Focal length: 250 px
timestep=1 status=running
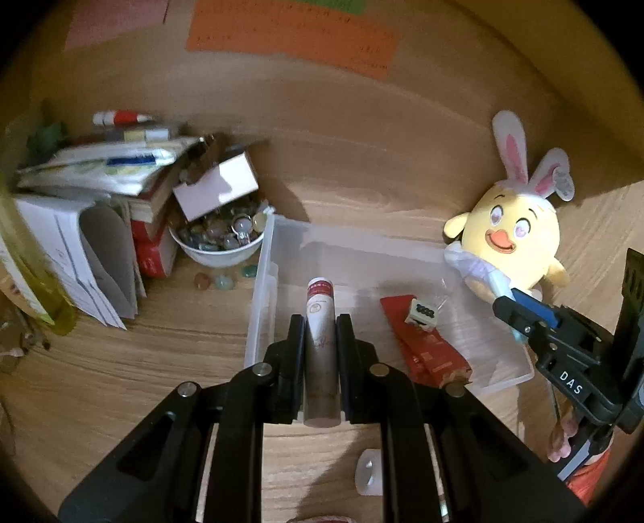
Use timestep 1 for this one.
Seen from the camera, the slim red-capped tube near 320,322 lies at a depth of 11.3 cm.
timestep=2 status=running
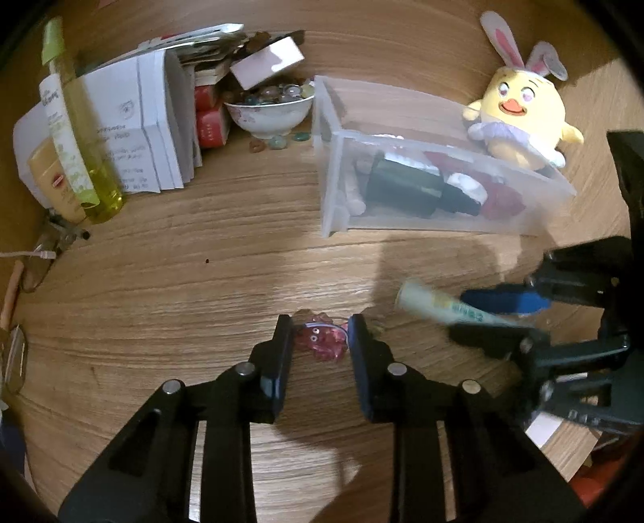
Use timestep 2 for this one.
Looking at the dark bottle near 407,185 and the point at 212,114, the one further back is the point at 212,114.
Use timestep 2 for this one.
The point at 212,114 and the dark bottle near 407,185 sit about 19.6 cm from each other.
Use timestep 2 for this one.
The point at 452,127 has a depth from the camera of 25.2 cm.
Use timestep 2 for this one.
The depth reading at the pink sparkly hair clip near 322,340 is 12.7 cm.
